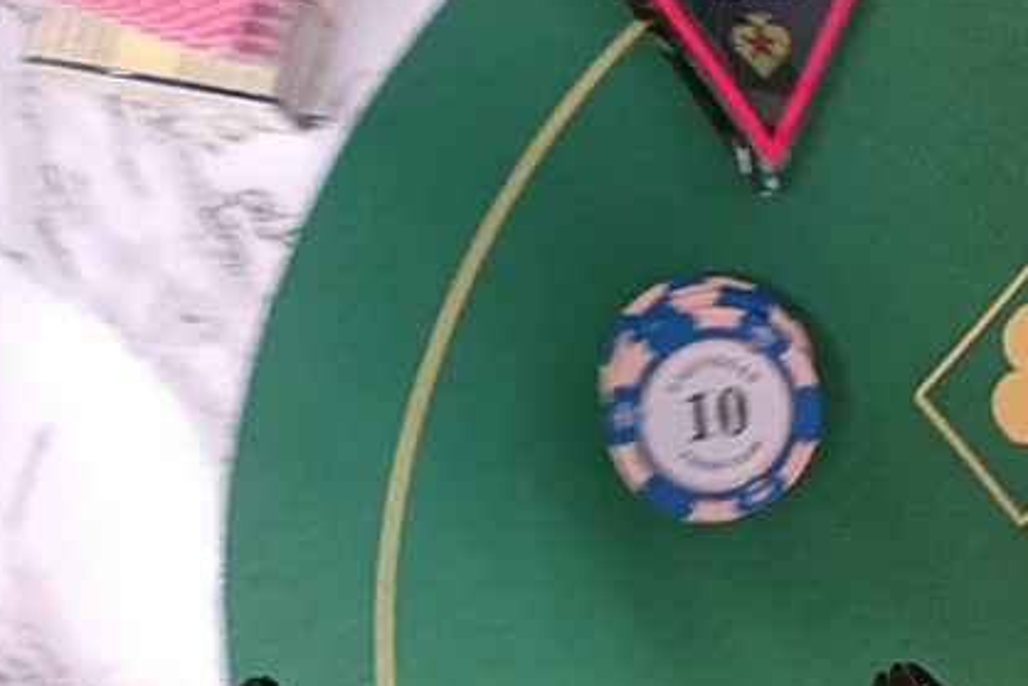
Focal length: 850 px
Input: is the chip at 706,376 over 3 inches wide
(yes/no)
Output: No.
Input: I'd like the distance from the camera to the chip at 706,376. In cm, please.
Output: Roughly 15.5 centimeters.
